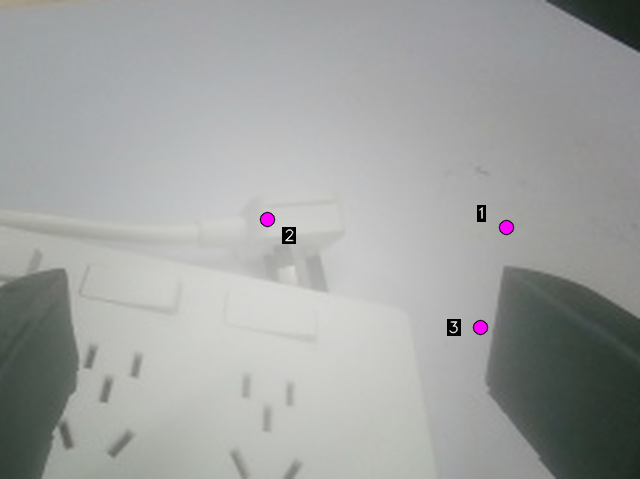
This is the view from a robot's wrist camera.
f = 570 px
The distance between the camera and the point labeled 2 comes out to 0.20 metres.
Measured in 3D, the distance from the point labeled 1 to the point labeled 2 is 0.15 metres.
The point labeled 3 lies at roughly 0.25 metres from the camera.
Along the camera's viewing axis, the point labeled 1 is 0.30 metres out.
